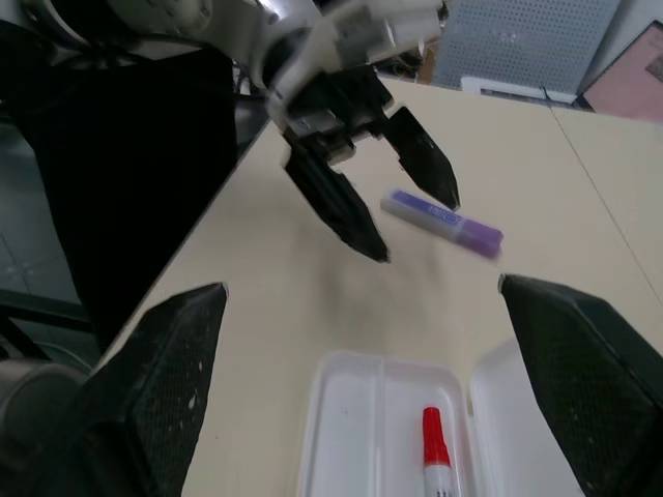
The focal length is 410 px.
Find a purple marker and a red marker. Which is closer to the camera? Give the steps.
Purple marker: at (482, 238), depth ≈ 34.5 cm
Red marker: at (438, 473), depth ≈ 21.0 cm
Depths: 21.0 < 34.5
Closer to the camera: red marker
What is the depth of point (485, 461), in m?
0.21
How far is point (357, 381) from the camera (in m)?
0.24
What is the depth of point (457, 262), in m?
0.34
